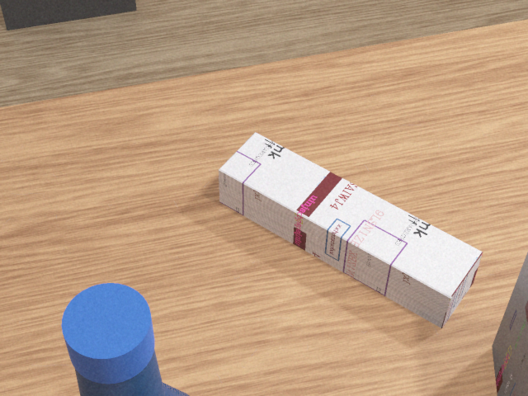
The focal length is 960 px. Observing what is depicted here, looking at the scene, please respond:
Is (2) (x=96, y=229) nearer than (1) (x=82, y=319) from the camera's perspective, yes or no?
No

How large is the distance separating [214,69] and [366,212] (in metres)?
1.556

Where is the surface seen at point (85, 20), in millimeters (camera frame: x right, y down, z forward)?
(-428, -426, 2306)

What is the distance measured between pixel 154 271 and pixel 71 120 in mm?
170

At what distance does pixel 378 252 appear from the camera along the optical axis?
26.22 inches

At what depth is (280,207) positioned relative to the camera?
0.696 m

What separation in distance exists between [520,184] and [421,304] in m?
0.154

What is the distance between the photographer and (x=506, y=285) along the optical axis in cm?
69.7

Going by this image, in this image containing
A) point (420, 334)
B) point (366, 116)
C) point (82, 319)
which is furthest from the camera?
point (366, 116)

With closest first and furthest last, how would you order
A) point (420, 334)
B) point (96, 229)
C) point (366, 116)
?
point (420, 334)
point (96, 229)
point (366, 116)

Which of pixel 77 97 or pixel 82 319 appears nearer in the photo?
pixel 82 319

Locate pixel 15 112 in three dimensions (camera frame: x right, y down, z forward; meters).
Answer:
(-0.207, -0.071, 0.802)

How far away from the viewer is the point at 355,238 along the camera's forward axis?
26.49 inches

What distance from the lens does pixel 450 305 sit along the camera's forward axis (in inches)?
25.77

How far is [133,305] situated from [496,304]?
1.371 ft

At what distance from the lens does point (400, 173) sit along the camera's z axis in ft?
2.506

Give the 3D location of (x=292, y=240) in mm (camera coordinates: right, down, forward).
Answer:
(21, 32, 715)

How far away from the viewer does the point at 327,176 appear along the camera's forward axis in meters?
0.709

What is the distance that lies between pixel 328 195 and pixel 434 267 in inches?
3.69

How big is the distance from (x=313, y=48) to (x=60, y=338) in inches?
65.66

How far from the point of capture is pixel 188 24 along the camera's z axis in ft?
7.548

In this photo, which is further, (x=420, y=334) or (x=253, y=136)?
(x=253, y=136)

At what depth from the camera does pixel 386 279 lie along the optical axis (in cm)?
67.4
